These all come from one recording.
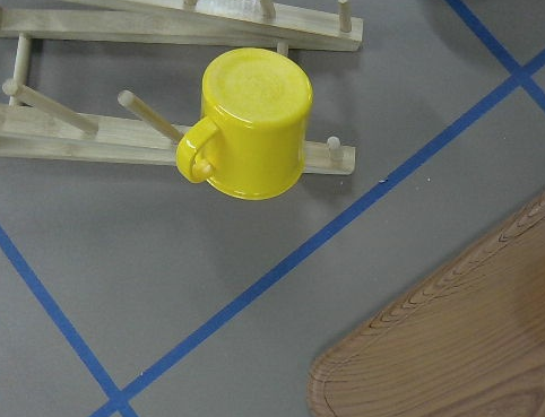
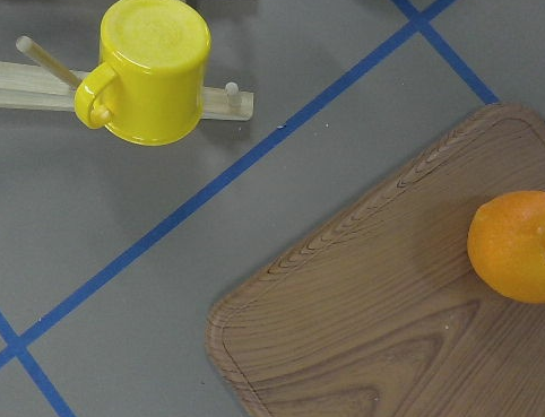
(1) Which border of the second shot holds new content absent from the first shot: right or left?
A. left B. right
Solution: B
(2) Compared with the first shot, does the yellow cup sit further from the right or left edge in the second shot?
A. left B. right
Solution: B
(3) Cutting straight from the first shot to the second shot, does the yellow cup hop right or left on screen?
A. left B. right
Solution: A
